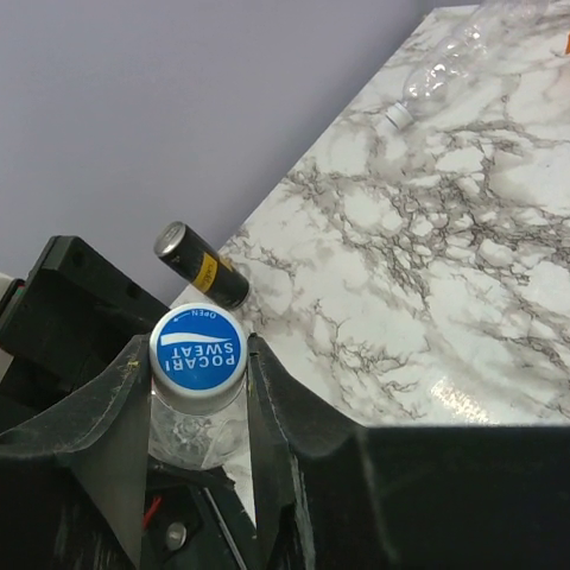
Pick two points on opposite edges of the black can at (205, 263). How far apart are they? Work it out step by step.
Physical span ≈ 5.0 cm
Edge pixels: (189, 282), (214, 253)
Span in the image = sqrt((214 - 189)^2 + (282 - 253)^2) = 38 px
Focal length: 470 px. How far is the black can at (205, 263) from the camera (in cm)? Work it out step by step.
Distance = focal length * physical span / span in the image = 470 * 5.0 / 38 = 61.8 cm
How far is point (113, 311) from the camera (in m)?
0.24
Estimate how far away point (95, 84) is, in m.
0.63
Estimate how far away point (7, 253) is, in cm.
67.6
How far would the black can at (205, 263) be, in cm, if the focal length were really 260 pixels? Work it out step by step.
Distance = focal length * physical span / span in the image = 260 * 5.0 / 38 = 34.2 cm
